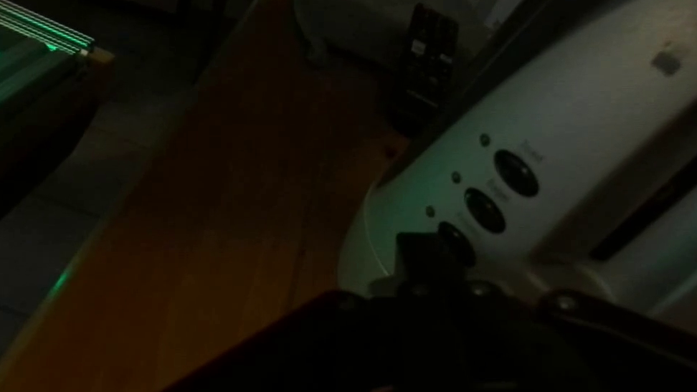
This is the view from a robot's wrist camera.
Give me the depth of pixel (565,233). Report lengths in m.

0.153

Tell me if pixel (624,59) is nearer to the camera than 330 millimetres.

yep

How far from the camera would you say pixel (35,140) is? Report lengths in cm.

42.5

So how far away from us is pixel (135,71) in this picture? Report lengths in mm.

1678

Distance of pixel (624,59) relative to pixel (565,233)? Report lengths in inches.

1.9

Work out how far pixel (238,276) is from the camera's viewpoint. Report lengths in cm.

21.8

